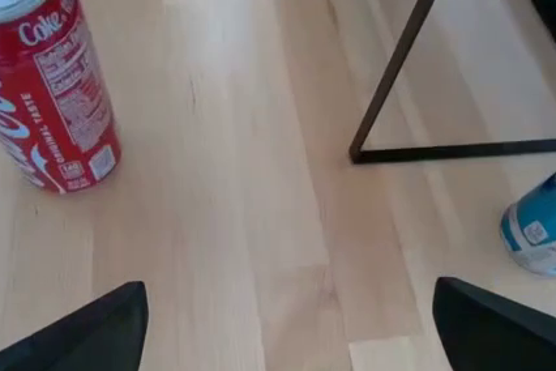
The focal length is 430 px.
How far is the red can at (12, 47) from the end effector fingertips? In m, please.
about 0.152 m
